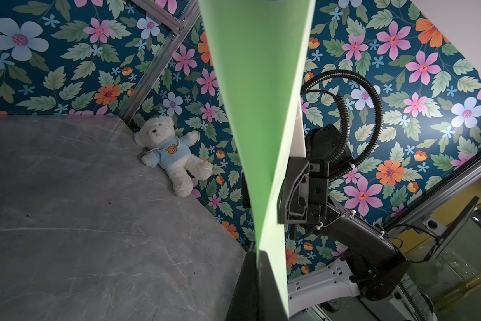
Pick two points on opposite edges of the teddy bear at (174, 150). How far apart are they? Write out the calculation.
Real span ≈ 30.0 cm
Endpoints: (145, 122), (204, 179)
Span in the image = √((204 − 145)² + (179 − 122)²) = 82 px
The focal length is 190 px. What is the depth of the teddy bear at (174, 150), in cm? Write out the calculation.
Depth = focal length × real span / span in the image = 190 × 30.0 / 82 = 69.5 cm
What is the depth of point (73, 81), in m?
0.540
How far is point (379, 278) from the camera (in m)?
0.403
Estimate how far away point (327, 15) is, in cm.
60.6
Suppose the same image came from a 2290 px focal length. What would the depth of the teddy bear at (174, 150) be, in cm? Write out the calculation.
Depth = focal length × real span / span in the image = 2290 × 30.0 / 82 = 837.8 cm
